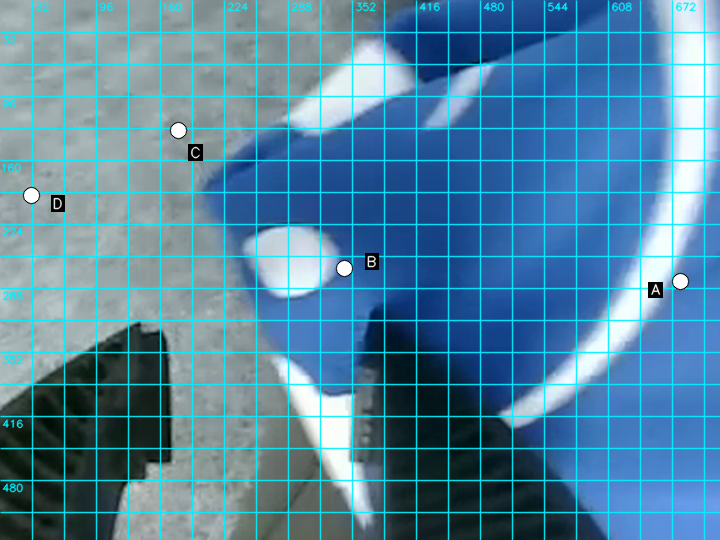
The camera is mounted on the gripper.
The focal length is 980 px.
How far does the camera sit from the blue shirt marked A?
121 millimeters
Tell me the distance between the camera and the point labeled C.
156 millimeters
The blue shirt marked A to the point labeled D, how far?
101 millimeters
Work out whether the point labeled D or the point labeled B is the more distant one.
the point labeled D
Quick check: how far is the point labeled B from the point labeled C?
46 millimeters
